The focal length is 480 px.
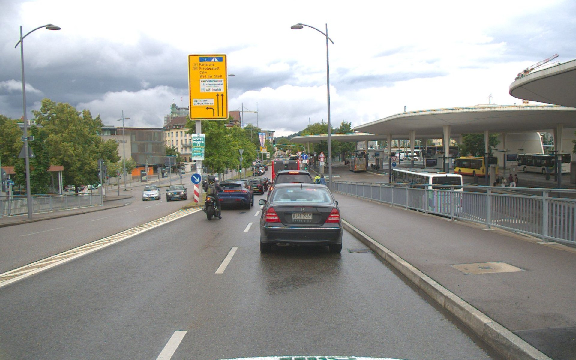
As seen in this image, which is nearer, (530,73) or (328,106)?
(530,73)

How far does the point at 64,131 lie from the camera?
56497 millimetres

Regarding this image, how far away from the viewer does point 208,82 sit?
28.9 metres

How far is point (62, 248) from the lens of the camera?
1125 cm

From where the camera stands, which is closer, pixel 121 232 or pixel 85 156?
pixel 121 232

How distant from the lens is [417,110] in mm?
39628

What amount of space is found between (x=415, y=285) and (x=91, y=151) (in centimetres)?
5703

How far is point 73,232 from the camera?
15.3m

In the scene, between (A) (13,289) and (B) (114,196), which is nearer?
(A) (13,289)

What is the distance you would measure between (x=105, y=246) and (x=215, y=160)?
28823 millimetres

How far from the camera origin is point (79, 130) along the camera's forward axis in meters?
57.3

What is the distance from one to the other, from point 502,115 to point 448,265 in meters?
33.2

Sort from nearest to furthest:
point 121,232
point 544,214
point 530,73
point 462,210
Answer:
point 544,214 → point 462,210 → point 121,232 → point 530,73

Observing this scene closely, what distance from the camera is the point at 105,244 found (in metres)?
11.2

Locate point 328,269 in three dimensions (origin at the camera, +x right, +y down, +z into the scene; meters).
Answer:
(0.60, 1.49, 8.17)

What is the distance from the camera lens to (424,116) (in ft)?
129

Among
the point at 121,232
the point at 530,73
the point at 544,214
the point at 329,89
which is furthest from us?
the point at 329,89

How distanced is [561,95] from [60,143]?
1973 inches

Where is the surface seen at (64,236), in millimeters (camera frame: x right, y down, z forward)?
(-6792, 1689, 14411)

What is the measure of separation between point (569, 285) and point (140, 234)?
417 inches

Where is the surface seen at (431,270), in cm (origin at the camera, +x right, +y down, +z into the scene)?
(206, 132, 720)

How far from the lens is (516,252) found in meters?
8.31

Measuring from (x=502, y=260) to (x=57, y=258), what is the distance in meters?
8.13
